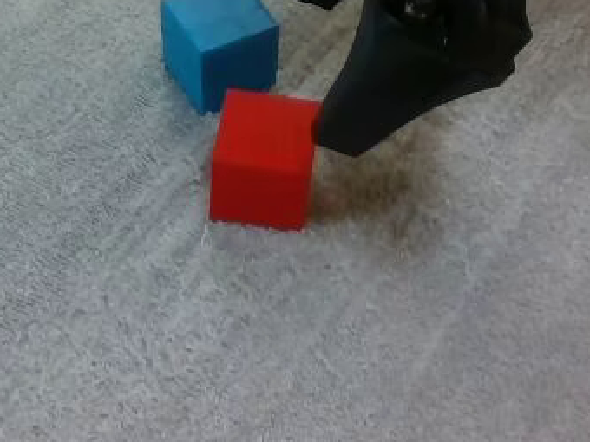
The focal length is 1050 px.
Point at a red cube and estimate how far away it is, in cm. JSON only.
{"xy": [264, 160], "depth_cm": 40.8}
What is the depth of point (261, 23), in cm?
44.8
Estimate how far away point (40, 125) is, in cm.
46.0
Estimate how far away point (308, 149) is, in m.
0.41
